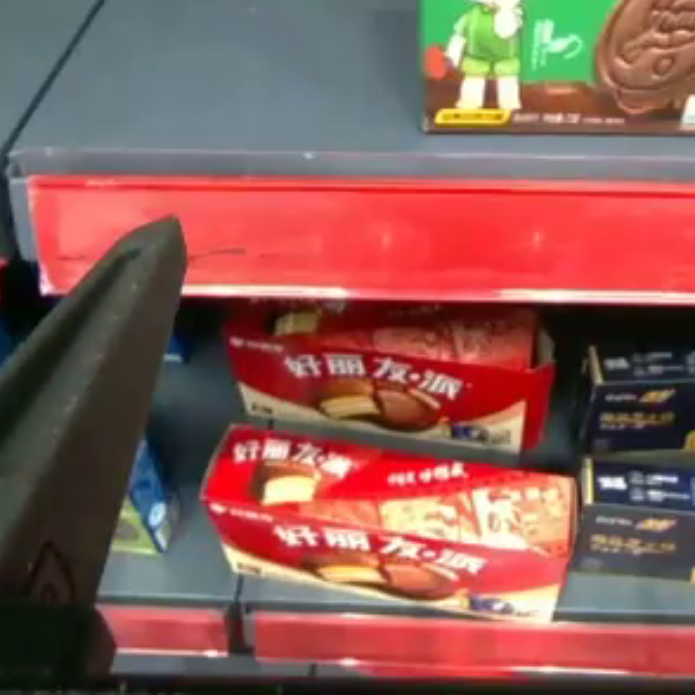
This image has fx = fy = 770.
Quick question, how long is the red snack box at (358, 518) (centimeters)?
23.2

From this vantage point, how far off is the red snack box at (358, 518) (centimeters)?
47.8

